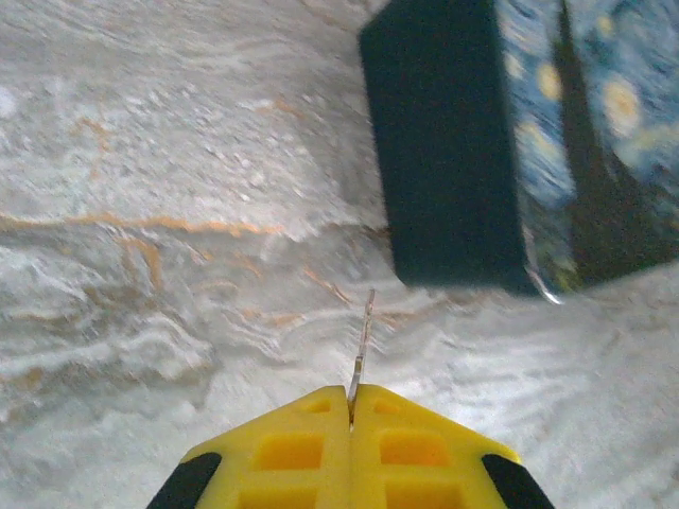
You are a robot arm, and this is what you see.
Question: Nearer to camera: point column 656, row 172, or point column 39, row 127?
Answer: point column 39, row 127

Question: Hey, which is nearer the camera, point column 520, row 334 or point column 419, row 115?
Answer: point column 419, row 115

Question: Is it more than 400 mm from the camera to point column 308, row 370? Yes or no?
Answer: no

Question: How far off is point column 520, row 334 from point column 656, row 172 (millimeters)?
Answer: 103 mm

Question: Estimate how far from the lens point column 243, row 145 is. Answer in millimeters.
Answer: 159 mm

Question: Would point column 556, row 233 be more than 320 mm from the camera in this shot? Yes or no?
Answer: no

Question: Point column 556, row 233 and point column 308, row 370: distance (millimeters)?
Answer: 103 mm

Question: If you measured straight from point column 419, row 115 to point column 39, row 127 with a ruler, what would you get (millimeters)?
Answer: 127 mm

